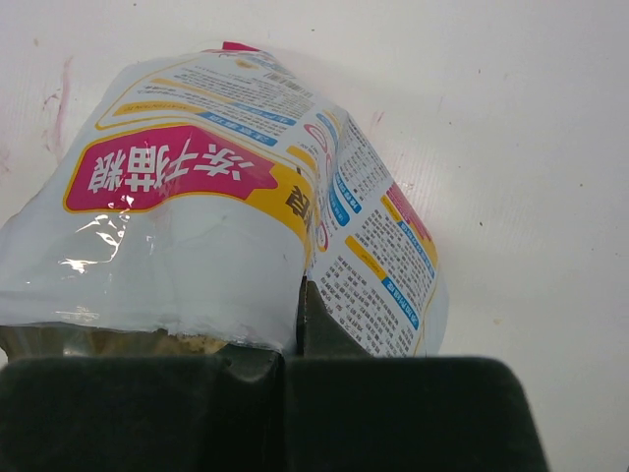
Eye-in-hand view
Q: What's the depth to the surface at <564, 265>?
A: Somewhere near 42.5 cm.
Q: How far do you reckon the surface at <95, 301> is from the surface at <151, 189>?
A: Roughly 4.2 cm.
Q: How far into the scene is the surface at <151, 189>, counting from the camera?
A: Somewhere near 13.5 cm.
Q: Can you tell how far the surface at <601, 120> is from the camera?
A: I'd estimate 41.1 cm.
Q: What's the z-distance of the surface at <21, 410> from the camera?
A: Its depth is about 3.1 cm.
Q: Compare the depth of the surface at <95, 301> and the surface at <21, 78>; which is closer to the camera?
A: The surface at <95, 301>, by the look of it.
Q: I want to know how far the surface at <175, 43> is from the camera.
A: 38.7 cm from the camera.
